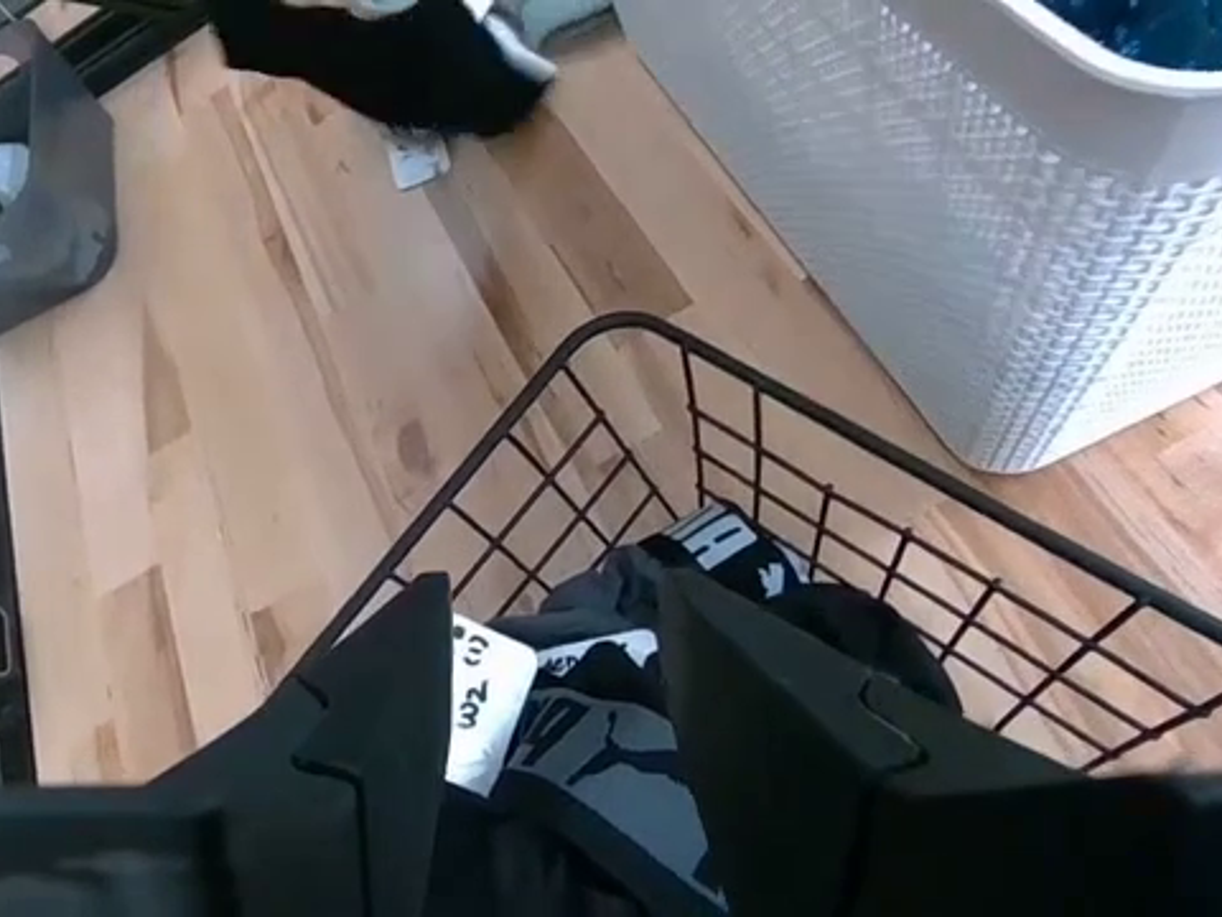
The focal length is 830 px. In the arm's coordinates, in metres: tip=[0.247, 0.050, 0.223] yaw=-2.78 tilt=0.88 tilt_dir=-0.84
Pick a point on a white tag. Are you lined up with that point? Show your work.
White tag: pixel (492, 661)
Spot straight below the gripper: (774, 764)
Gap right in the image ≈ -0.068 m
Gap up in the image ≈ 0.023 m
Image right, in the arm's axes = (cos(yaw), sin(yaw)) = (cos(-2.78), sin(-2.78)) = (-0.935, -0.354)
Image up, in the arm's axes = (-sin(yaw), cos(yaw)) = (0.354, -0.935)
Move = gap right × image right + gap up × image up = -0.068 × (-0.935, -0.354) + 0.023 × (0.354, -0.935) = (0.072, 0.003) m
New position = tip + move = (0.247, 0.050) + (0.072, 0.003) = (0.319, 0.053) m
Distance to move = √(0.072² + 0.003²) = 0.072 m
Lined up (within 0.02 m)? 0.072 ≥ 0.02, so no
